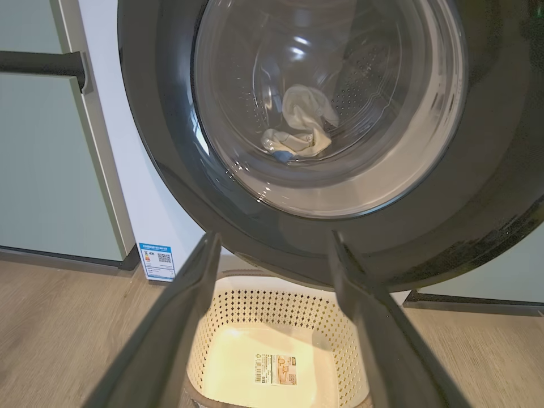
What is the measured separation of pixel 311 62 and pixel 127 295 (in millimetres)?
623

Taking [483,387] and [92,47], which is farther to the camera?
[483,387]

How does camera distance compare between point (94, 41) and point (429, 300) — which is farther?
point (429, 300)

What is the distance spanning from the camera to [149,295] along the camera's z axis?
0.646 metres

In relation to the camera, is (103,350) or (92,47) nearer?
(92,47)

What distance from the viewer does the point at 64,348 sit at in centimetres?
53.8

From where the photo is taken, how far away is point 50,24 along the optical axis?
33.2cm

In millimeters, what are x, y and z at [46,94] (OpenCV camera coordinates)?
(-323, -157, 384)

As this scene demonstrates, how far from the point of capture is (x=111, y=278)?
67.6 centimetres

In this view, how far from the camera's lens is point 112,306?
617 mm

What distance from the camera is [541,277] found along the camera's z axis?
54.6 cm

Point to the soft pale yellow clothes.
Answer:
[318,139]

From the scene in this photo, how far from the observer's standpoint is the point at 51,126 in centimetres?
41.4

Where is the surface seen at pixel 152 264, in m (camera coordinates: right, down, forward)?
(-0.259, 0.131, 0.602)

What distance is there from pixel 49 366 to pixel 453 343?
0.817 m

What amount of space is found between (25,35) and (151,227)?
340mm

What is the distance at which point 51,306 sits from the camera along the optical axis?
1.991 feet

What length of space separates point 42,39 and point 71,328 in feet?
1.768
